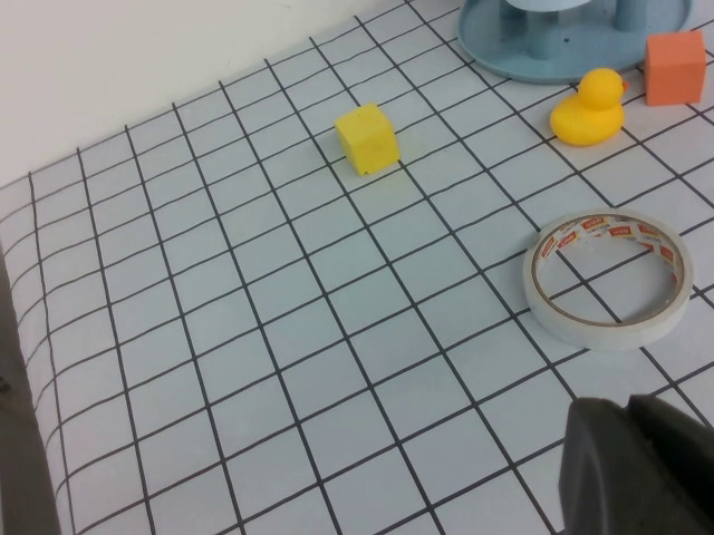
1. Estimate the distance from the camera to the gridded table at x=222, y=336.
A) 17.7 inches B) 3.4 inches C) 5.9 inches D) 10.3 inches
A
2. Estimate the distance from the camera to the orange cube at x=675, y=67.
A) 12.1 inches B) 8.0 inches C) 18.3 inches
C
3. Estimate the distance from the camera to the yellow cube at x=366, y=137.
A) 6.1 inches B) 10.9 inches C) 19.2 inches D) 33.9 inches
C
